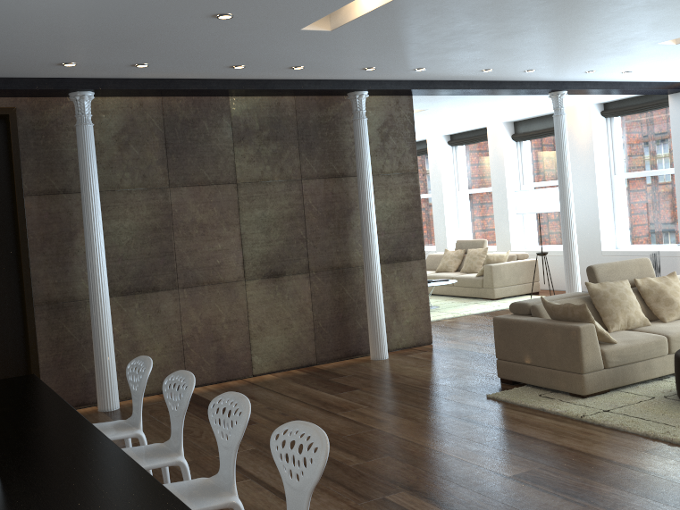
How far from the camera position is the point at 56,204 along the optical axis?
7.18 meters

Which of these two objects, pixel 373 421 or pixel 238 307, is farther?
pixel 238 307

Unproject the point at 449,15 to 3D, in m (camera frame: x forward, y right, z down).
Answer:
(5.82, 0.81, -1.77)

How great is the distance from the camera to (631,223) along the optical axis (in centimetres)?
1254

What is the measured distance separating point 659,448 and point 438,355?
3.67 m

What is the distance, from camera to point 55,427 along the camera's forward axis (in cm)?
366

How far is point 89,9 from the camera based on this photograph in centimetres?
477

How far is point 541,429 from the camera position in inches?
221

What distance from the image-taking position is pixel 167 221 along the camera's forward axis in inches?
304

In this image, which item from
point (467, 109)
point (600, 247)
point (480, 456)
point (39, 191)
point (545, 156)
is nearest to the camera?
point (480, 456)

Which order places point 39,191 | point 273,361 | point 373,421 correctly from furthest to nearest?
point 273,361 > point 39,191 > point 373,421

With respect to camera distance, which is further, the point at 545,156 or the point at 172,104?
the point at 545,156

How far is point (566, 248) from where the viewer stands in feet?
33.0

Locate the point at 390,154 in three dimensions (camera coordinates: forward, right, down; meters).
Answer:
(9.02, 0.57, -1.15)

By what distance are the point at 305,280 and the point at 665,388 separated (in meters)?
3.67

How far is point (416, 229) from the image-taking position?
9211mm

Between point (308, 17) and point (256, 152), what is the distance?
9.34 feet

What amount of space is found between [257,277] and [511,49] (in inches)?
132

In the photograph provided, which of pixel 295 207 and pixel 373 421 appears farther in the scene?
pixel 295 207

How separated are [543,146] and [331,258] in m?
6.76

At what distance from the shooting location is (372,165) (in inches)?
351

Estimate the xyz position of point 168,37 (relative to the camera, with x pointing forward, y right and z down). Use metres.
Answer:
(5.70, -1.26, -1.59)

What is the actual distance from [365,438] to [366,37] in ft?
10.2
